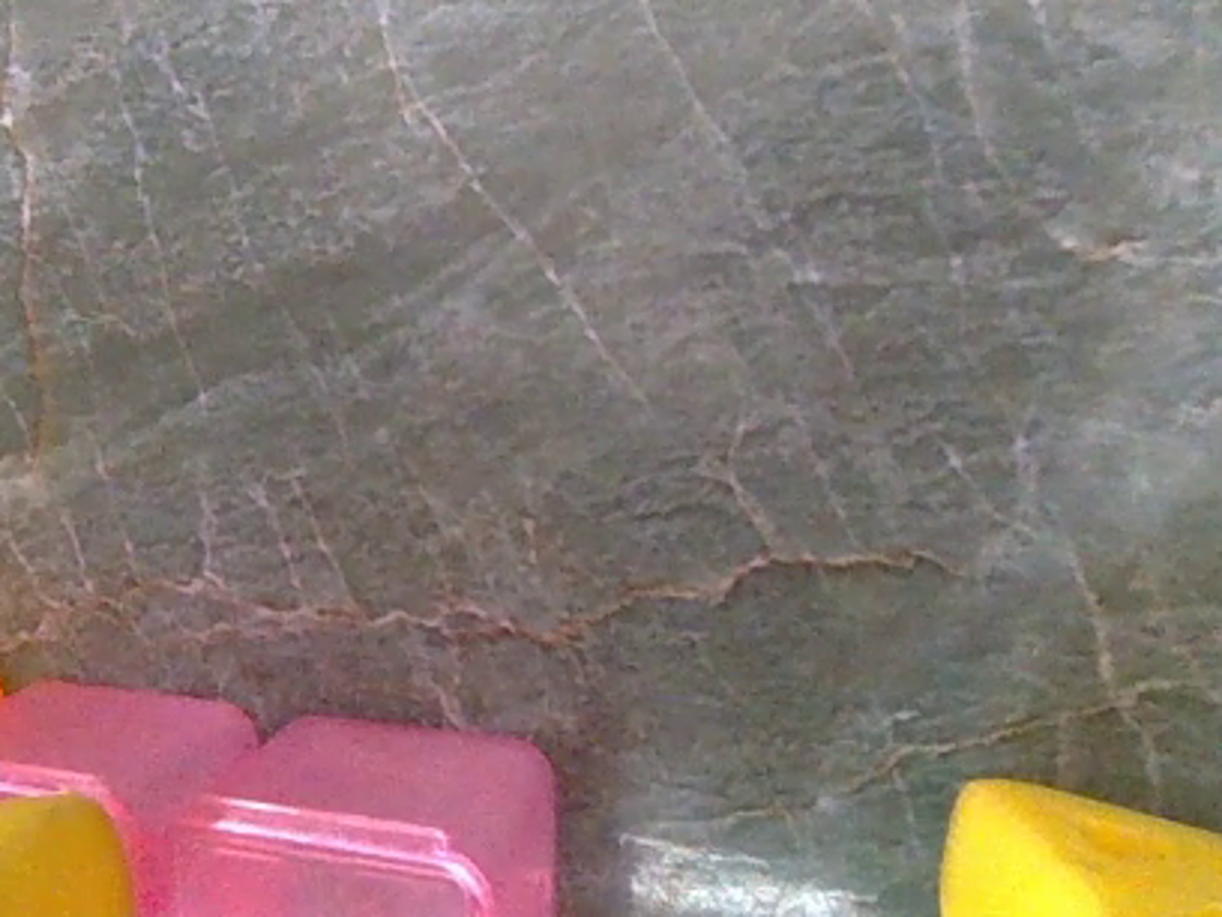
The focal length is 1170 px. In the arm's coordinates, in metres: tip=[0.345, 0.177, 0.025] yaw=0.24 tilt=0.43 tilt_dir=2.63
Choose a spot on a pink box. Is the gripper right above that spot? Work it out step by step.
Pink box: pixel (357, 888)
Spot straight below the gripper: (522, 838)
Offset right in the image ≈ -0.011 m
Offset up in the image ≈ -0.002 m
Image right, in the arm's axes = (cos(yaw), sin(yaw)) = (cos(0.24), sin(0.24)) = (0.971, 0.238)
Image up, in the arm's axes = (-sin(yaw), cos(yaw)) = (-0.238, 0.971)
Move = offset right × image right + offset up × image up = -0.011 × (0.971, 0.238) + (-0.002) × (-0.238, 0.971) = (-0.010, -0.005) m
Target = tip + move = (0.345, 0.177) + (-0.010, -0.005) = (0.335, 0.172) m
Length of the move = √((-0.010)² + (-0.005)²) = 0.011 m
Lined up (within 0.02 m)? 0.011 < 0.02, so yes
